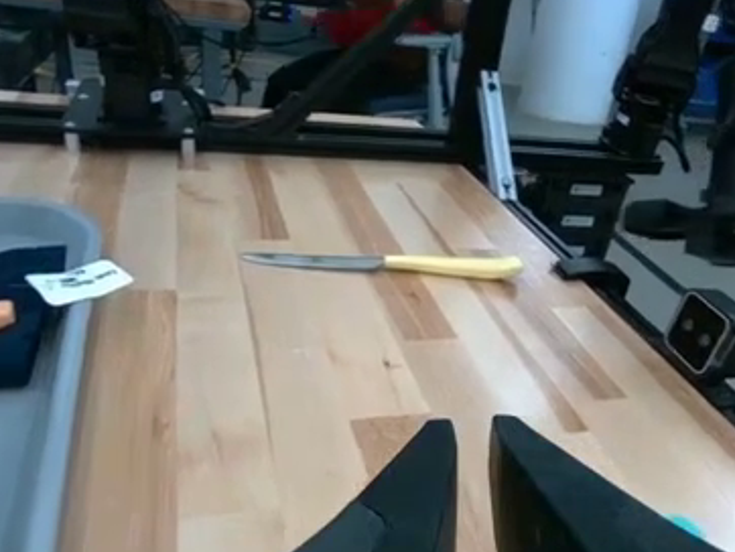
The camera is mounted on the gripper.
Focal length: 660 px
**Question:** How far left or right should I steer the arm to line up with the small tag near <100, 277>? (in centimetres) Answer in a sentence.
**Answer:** I'd say 19.9 cm to the left.

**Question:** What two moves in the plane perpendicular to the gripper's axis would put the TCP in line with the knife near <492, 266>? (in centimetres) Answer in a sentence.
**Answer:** Move the gripper 4.7 cm to the right and 7.3 cm down.

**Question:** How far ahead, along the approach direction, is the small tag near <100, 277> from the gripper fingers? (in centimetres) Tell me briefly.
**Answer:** 27.8 cm in the pointing direction.

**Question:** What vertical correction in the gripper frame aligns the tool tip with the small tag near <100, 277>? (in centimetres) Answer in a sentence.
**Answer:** It's 4.5 cm down.

